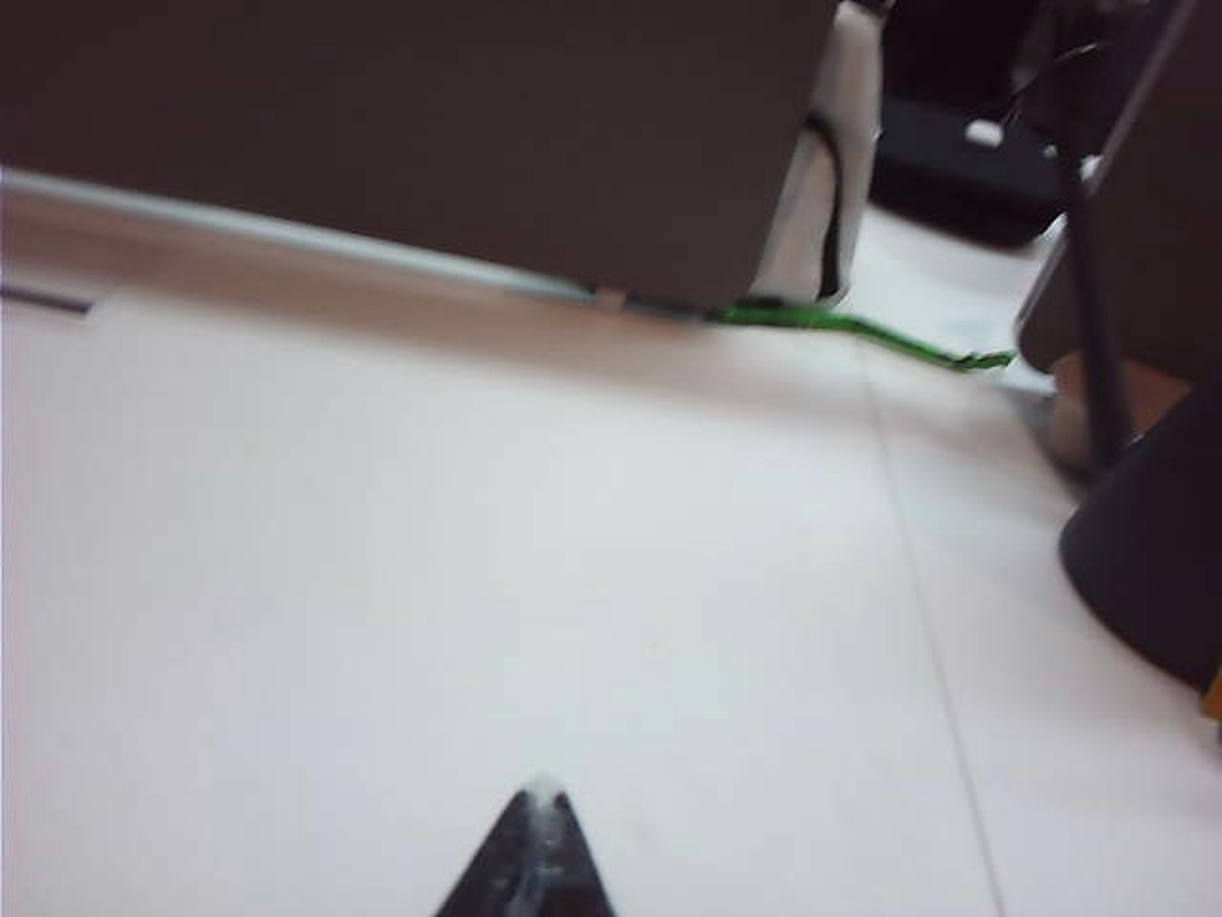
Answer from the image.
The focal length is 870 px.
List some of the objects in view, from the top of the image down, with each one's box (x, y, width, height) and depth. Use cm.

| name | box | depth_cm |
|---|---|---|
| black monitor | [1020, 0, 202, 380] | 57.1 |
| green cable | [708, 300, 308, 73] | 68.3 |
| black cylindrical base | [1060, 376, 162, 314] | 47.2 |

